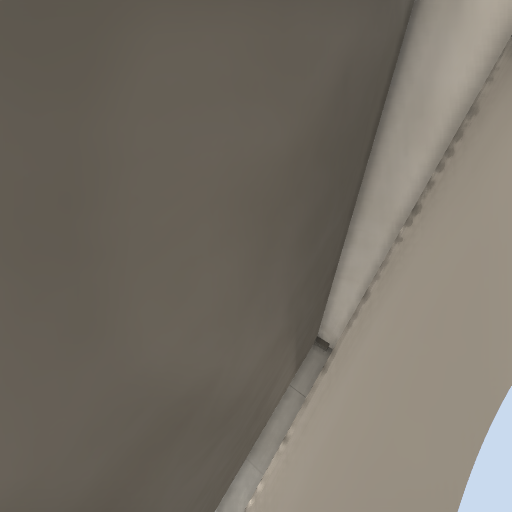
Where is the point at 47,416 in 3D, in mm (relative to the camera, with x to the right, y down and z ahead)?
(-159, 123, 195)

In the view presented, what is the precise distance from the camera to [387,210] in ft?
2.62

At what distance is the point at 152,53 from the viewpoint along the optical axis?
141 millimetres

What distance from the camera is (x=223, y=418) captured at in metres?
0.69

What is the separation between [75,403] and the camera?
0.21 metres

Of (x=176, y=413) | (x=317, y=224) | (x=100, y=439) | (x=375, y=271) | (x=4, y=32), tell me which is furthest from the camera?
(x=375, y=271)

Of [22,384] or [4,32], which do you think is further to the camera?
[22,384]

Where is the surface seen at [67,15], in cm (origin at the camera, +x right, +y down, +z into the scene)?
(-7.9, -10.1, 10.8)

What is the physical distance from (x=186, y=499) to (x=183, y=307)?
2.780 feet

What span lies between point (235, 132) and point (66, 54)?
13.0 cm

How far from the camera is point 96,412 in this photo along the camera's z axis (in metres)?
0.24

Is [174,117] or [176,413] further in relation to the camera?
[176,413]

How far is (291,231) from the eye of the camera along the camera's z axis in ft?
1.50

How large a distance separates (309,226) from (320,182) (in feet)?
0.33

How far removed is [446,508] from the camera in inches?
0.52

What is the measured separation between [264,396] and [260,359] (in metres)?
0.56

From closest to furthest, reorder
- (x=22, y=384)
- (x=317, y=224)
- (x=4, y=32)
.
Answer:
(x=4, y=32) < (x=22, y=384) < (x=317, y=224)

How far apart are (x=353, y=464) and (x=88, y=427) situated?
0.30 metres

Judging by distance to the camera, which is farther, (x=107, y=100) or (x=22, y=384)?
(x=22, y=384)

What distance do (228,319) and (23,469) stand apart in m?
0.26

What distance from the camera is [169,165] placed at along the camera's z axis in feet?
0.60

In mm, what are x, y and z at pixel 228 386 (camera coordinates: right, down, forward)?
(-63, 298, 582)

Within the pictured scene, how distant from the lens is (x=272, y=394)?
1401 millimetres
